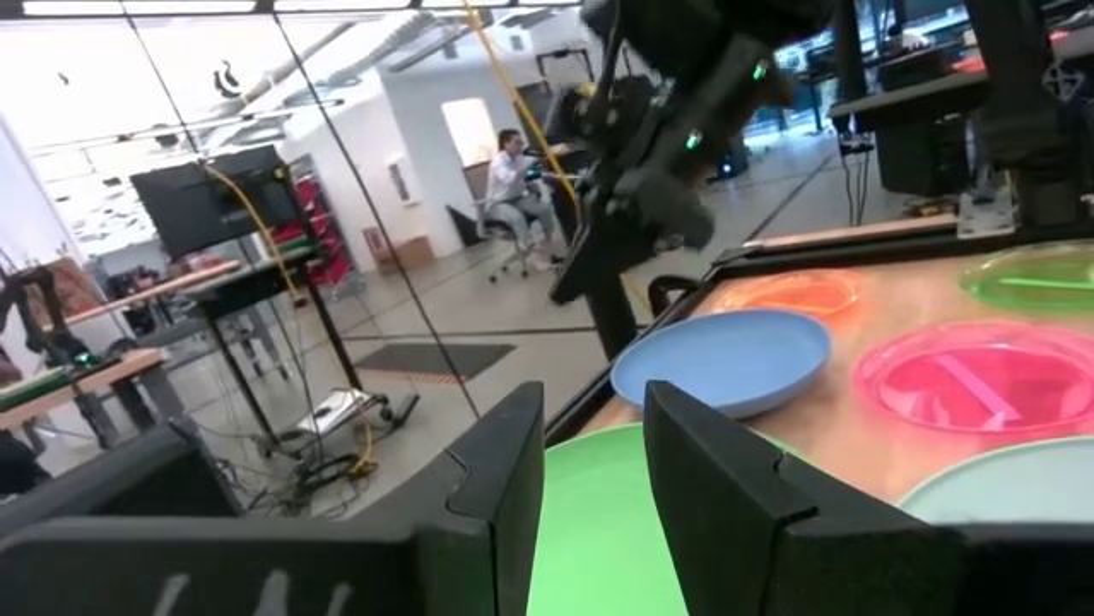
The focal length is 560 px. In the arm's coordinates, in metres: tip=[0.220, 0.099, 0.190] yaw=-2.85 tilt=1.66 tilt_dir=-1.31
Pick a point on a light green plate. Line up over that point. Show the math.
Light green plate: pixel (605, 575)
Where the gripper would land: below the picture
Offset right in the picture ≈ -0.038 m
Offset up in the picture ≈ 0.192 m
Picture right, in the arm's axes = (cos(yaw), sin(yaw)) = (cos(-2.85), sin(-2.85)) = (-0.958, -0.287)
Picture up, in the arm's axes = (-sin(yaw), cos(yaw)) = (0.287, -0.958)
Move = offset right × picture right + offset up × picture up = -0.038 × (-0.958, -0.287) + 0.192 × (0.287, -0.958) = (0.092, -0.173) m
New position = tip + move = (0.220, 0.099) + (0.092, -0.173) = (0.312, -0.074) m
Length of the move = √(0.092² + (-0.173)²) = 0.196 m
Lined up before the move (within 0.02 m)? 0.196 ≥ 0.02, so no
